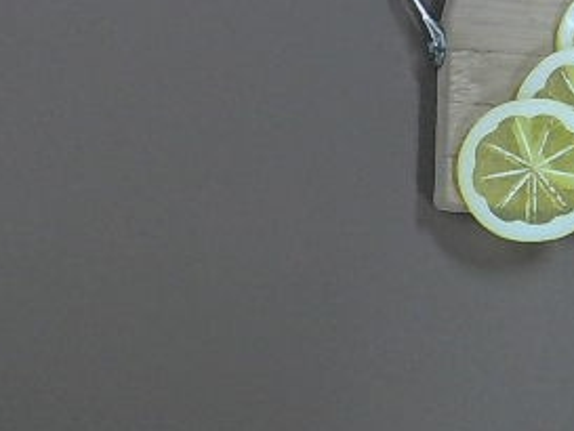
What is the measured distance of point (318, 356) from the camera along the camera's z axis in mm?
396

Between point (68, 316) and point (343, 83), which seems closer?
point (68, 316)

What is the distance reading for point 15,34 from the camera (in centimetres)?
39.9

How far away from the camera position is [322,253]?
402 millimetres

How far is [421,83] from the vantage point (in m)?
0.42

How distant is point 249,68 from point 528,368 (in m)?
0.17

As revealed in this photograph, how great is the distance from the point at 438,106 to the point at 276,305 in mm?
106

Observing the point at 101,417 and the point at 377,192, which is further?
the point at 377,192

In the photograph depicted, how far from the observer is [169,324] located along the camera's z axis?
1.283ft

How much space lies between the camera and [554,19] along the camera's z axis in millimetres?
407

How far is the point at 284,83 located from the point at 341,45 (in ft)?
0.10

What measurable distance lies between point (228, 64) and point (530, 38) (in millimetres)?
124

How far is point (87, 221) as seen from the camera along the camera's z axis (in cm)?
39.3

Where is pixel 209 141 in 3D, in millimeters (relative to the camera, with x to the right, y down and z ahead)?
(-32, -30, 403)

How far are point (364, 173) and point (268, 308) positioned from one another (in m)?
0.07

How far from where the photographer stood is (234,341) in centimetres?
39.3

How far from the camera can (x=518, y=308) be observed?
1.339ft

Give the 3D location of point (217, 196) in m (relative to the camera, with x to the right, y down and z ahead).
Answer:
(-0.028, -0.008, 0.400)

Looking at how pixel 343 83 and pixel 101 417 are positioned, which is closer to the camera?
pixel 101 417

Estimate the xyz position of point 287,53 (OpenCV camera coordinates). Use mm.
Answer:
(0, -67, 411)

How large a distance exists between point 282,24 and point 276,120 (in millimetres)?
41
